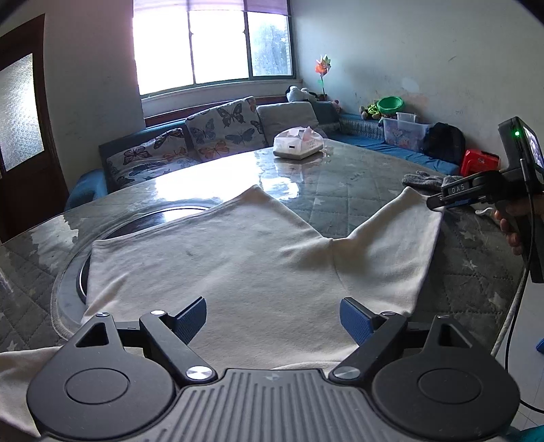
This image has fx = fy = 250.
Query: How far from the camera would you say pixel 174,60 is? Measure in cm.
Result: Estimated at 202.8 cm.
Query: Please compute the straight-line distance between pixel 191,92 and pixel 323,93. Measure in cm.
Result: Best guess: 149.0 cm.
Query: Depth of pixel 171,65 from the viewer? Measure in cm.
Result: It's about 204.2 cm away.
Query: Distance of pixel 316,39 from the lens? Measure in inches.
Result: It's roughly 90.0 in from the lens.
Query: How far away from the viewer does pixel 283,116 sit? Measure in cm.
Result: I'd estimate 199.9 cm.
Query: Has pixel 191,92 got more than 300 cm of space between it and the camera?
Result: no
